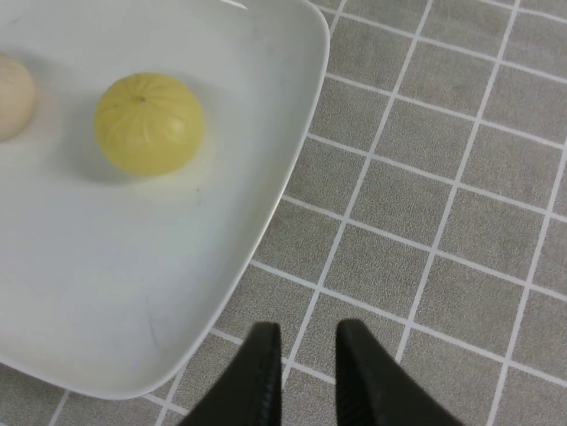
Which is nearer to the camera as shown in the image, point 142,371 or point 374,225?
point 142,371

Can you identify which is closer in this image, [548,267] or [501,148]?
[548,267]

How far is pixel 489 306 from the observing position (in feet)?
0.869

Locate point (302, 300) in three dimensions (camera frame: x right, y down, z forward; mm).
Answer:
(10, 45, 272)

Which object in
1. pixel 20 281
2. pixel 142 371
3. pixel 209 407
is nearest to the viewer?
pixel 209 407

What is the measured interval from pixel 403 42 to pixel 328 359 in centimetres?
18.8

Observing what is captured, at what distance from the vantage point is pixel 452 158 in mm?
293

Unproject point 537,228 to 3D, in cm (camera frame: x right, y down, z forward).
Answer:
(13.0, 0.8, 27.6)

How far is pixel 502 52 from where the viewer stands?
0.312m

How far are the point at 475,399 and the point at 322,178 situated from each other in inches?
5.27

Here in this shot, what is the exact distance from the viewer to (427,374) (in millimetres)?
256

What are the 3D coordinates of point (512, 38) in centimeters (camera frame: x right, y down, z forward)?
(13.3, -10.1, 31.5)

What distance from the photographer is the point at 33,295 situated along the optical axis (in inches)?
10.91

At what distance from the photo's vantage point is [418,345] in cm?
26.1

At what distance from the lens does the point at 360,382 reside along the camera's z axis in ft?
0.285

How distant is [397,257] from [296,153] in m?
0.075

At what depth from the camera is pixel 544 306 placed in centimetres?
26.3

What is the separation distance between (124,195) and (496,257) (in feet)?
0.650

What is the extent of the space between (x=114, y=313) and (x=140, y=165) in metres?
0.076

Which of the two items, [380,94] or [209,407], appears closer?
[209,407]

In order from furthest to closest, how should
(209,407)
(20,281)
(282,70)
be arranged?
(282,70), (20,281), (209,407)

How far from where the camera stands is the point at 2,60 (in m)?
0.286

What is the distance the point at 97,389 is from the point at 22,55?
206 millimetres
